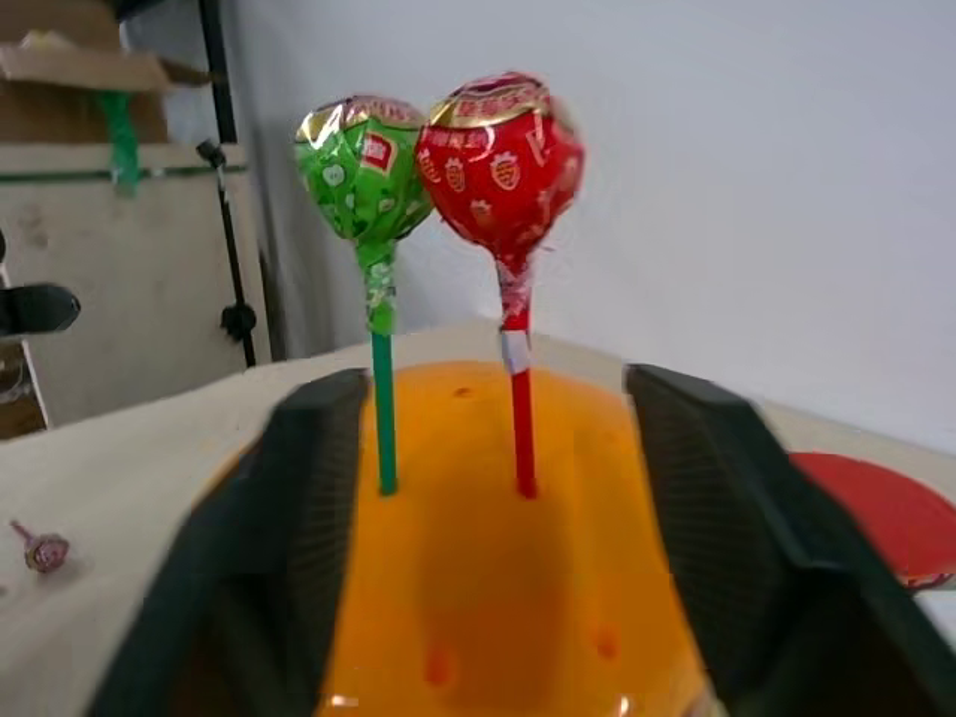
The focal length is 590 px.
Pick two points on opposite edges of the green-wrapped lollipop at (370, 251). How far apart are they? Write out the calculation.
Real size ≈ 8.5 cm
Endpoints: (355, 95), (395, 491)
Apparent size = √((395 − 355)² + (491 − 95)²) = 398 px
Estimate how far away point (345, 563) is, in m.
0.081
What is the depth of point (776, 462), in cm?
6.7
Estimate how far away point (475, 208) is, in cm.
10.1
